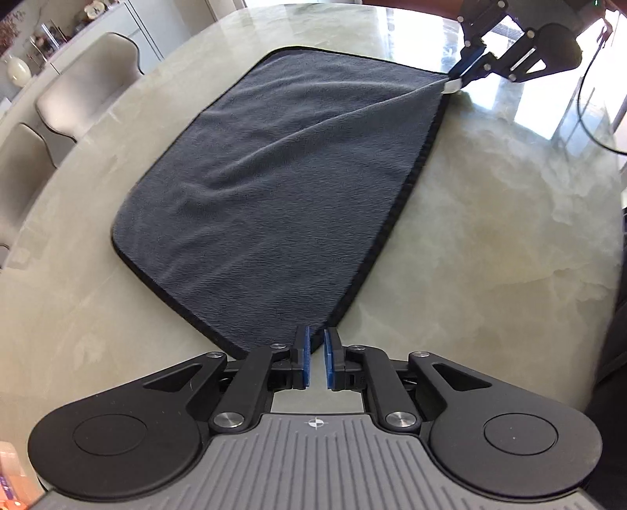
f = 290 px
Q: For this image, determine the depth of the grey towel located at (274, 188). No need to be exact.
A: 224 millimetres
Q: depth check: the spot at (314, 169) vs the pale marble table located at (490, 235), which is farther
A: the spot at (314, 169)
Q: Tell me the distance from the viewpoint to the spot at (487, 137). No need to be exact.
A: 209 millimetres
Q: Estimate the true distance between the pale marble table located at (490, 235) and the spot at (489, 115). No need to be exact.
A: 139 millimetres
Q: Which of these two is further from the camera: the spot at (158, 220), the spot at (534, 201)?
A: the spot at (158, 220)
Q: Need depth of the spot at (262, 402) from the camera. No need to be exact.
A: 70 millimetres
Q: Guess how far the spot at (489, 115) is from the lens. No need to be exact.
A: 219 millimetres
